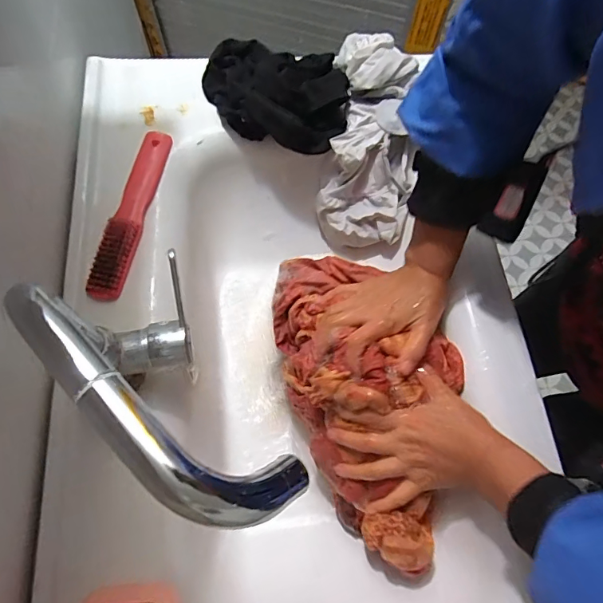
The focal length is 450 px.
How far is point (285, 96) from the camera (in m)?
0.519
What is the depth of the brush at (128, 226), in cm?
49.4
